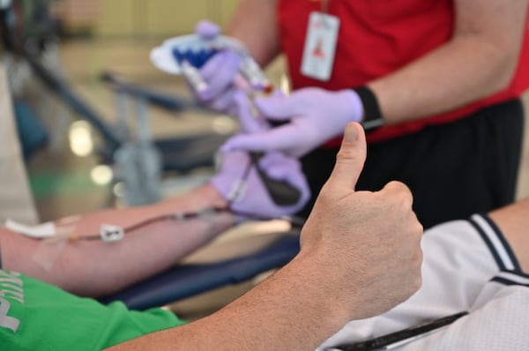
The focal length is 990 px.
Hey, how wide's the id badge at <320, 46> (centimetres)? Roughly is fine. 4 cm
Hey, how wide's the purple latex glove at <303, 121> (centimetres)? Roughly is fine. 8 cm
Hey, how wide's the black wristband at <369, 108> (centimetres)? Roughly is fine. 2 cm
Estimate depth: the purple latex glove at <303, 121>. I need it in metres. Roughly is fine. 1.33 m
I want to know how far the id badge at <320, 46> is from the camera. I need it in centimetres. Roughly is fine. 144 cm
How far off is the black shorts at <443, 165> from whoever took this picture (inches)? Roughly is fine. 57 in
